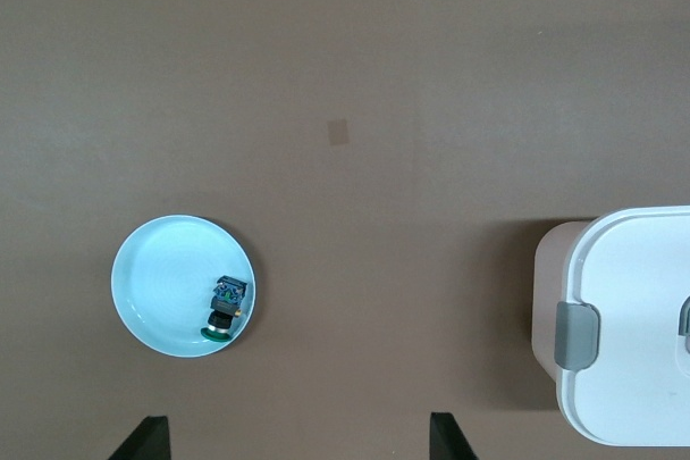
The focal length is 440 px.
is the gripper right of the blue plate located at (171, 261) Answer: yes
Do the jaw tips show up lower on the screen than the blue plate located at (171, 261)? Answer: yes
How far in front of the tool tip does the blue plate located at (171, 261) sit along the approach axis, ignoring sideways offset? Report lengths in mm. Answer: 405 mm
